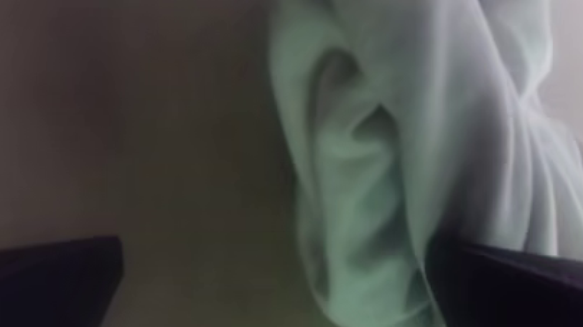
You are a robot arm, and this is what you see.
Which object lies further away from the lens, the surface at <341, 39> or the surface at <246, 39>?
The surface at <246, 39>

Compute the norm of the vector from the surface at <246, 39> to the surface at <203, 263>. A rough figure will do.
81mm

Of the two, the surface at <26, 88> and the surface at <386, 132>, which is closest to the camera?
The surface at <386, 132>

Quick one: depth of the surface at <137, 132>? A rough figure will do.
149mm

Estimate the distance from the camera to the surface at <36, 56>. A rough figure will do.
138mm

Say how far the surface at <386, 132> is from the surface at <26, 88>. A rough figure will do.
107mm

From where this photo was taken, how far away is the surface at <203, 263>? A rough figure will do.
149mm

